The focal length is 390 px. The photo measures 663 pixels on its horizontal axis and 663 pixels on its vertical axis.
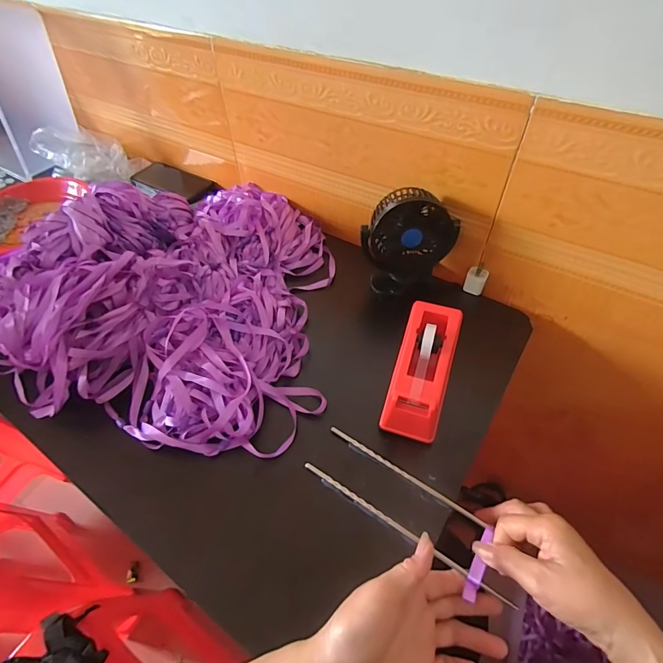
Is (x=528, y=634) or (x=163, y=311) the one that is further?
(x=528, y=634)

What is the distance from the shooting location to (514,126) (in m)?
0.426

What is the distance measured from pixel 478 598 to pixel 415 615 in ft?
0.246

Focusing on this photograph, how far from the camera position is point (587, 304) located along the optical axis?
1.715 feet

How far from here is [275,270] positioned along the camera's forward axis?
58.9 centimetres

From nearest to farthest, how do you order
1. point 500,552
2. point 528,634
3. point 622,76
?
point 500,552 < point 622,76 < point 528,634

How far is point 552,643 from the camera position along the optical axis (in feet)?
2.749

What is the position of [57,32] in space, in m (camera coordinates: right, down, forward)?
(-0.517, -0.563, 0.738)

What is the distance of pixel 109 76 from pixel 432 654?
1.082 metres

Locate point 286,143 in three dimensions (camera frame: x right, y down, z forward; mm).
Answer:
(-72, -297, 620)

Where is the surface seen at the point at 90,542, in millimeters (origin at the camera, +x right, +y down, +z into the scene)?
(-708, 619, 1150)

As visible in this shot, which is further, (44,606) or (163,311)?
(44,606)

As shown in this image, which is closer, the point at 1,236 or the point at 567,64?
the point at 567,64

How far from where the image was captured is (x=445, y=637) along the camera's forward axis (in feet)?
1.073

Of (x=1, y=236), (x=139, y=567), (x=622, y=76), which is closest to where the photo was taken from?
(x=622, y=76)

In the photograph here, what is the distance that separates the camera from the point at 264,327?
1.596 feet

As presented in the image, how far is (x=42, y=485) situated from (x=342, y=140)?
1338 mm

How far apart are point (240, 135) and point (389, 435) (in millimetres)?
545

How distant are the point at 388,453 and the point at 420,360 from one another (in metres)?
0.107

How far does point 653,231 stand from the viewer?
423mm

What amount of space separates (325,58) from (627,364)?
0.567m

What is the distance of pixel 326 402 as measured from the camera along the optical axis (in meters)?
0.459

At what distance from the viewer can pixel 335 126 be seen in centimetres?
54.7
